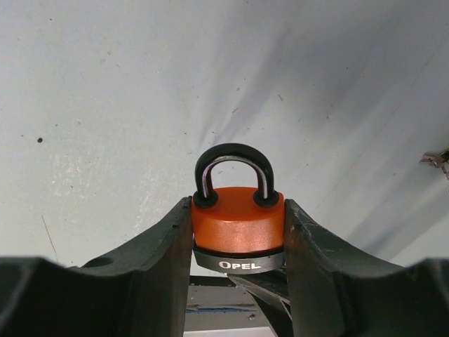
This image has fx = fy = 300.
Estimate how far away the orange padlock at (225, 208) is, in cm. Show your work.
Actual size ≈ 4.1 cm
Endpoints: (191, 208), (284, 208)
Apparent size = 284 − 191 = 93 px
Distance from the camera = focal length × actual size ÷ apparent size = 300 × 4.1 ÷ 93 = 13.2 cm
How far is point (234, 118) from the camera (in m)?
0.24
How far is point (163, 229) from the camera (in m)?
0.10
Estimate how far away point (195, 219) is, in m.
0.13
